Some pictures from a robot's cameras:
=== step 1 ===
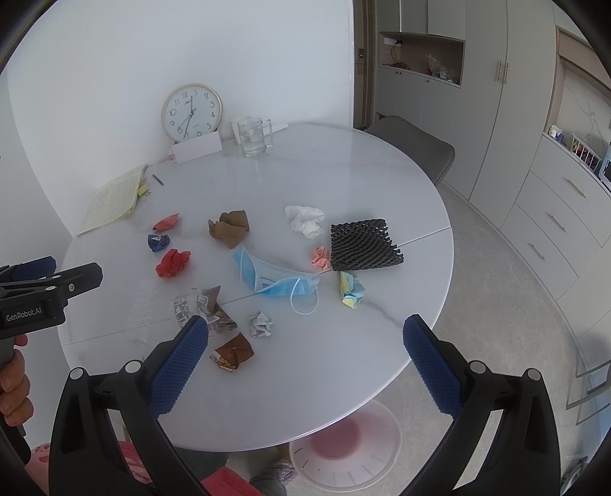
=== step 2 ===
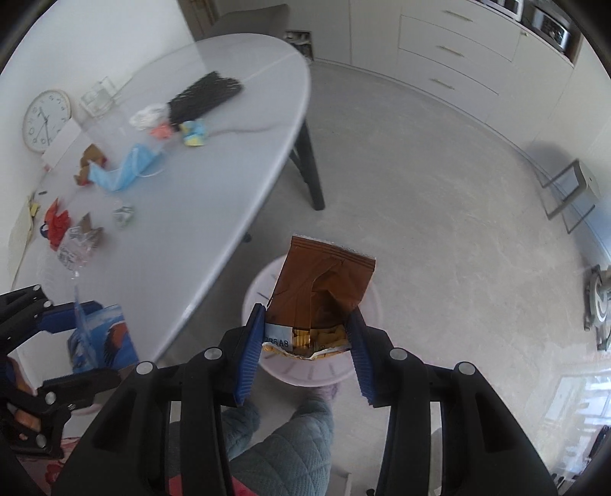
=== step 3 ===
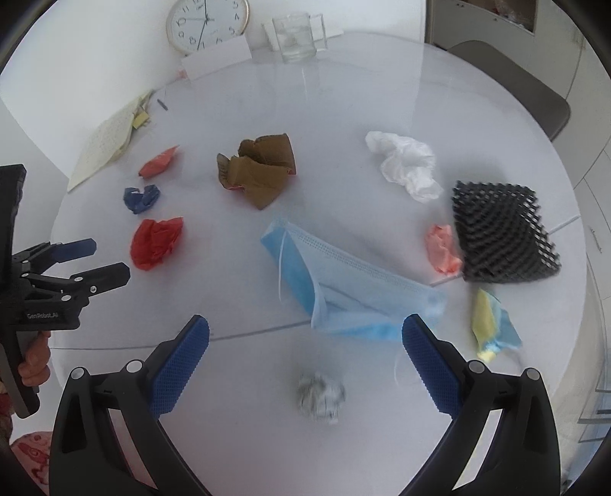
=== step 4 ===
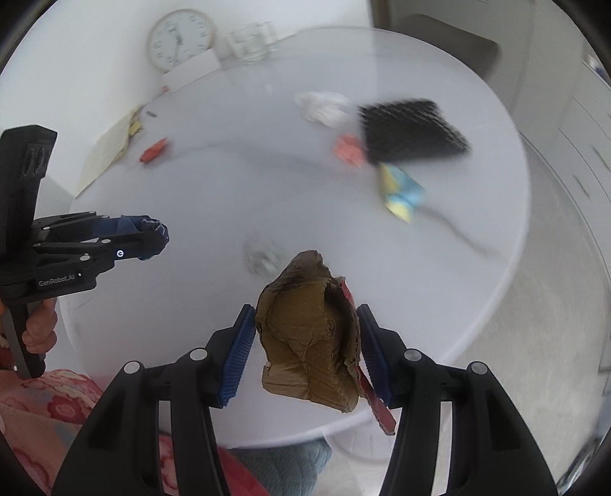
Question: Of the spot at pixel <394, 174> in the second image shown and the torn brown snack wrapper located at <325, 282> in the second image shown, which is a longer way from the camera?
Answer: The spot at pixel <394, 174> in the second image shown.

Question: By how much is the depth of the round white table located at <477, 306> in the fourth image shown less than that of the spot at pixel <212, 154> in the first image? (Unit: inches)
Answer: 25.3 inches.

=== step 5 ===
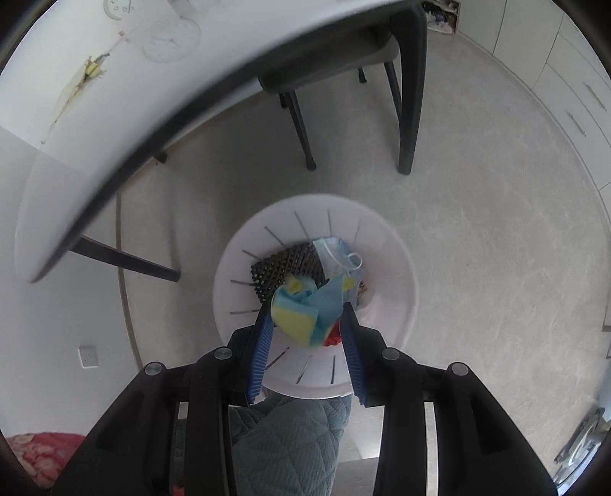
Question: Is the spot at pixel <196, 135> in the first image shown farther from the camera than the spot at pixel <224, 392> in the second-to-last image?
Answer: Yes.

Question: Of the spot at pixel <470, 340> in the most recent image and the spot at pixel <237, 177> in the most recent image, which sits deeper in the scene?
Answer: The spot at pixel <237, 177> in the most recent image.

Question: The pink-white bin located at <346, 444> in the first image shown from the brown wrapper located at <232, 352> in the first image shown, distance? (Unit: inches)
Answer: Roughly 20.1 inches.

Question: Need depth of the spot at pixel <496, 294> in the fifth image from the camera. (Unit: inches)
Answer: Roughly 25.7 inches.

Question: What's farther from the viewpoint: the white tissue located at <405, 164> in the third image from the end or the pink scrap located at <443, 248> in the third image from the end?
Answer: The white tissue.

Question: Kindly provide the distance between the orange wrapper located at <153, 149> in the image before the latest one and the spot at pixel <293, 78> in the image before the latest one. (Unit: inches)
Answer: Roughly 12.9 inches.

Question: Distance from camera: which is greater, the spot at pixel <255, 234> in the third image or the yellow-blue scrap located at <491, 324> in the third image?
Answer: The spot at pixel <255, 234> in the third image.

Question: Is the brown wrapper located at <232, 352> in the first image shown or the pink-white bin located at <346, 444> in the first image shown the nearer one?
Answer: The brown wrapper.

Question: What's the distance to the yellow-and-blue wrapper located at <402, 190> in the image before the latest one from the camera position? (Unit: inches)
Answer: Roughly 8.3 inches.

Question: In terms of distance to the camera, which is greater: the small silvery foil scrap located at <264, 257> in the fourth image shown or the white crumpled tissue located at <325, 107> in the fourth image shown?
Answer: The white crumpled tissue.

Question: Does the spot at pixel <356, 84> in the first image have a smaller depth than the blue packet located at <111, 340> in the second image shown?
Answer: No.

